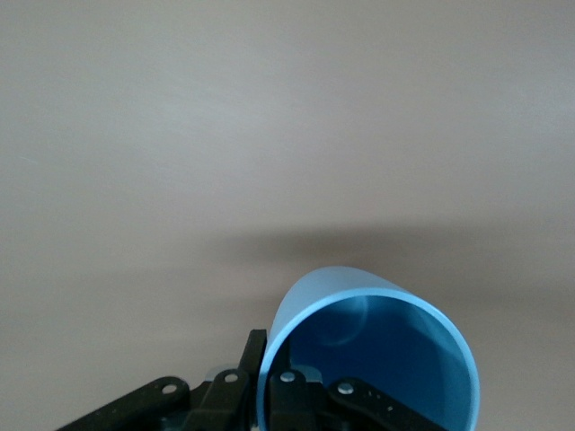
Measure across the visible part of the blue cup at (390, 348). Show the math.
Real span ≈ 7.5 cm
Edges: (267, 348), (469, 348)
Span in pixels = 469 − 267 = 202 px
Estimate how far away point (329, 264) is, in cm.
32.3
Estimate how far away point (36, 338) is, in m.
0.328
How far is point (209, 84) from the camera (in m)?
0.293
